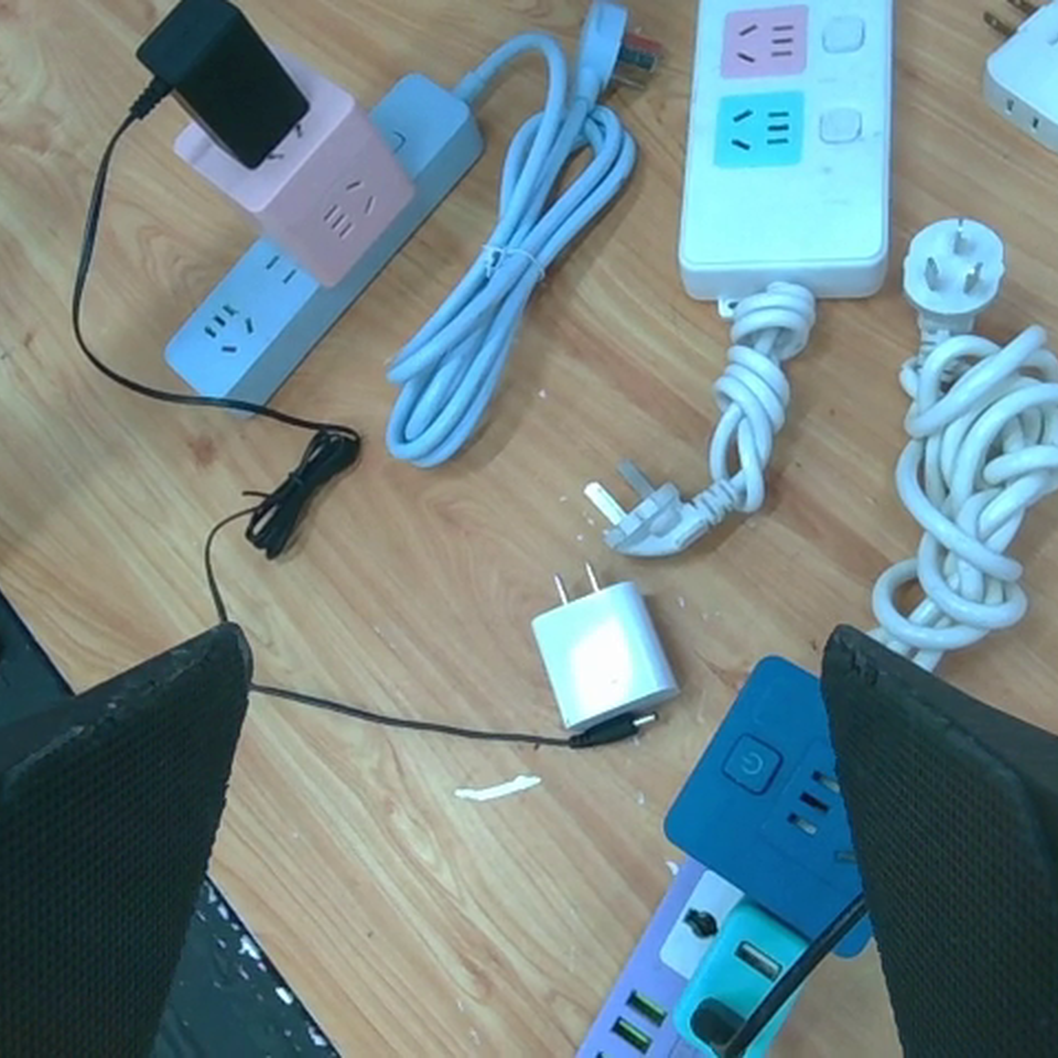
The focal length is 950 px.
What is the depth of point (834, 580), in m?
0.352
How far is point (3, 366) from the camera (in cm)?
48.0
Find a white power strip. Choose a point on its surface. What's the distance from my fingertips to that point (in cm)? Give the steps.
Where the fingertips would meet: pixel (532, 648), depth ≈ 14.9 cm
White power strip: pixel (790, 89), depth ≈ 37.7 cm
Ahead = object depth - fingertip depth = 37.7 - 14.9 = 22.8 cm
Right of the fingertips ≈ 9.3 cm
Down from the fingertips ≈ -19.3 cm
Straight-line distance = sqrt(ahead^2 + right^2 + down^2) = sqrt(22.8^2 + 9.3^2 + (-19.3)^2) = 31.3 cm
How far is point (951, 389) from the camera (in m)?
0.323
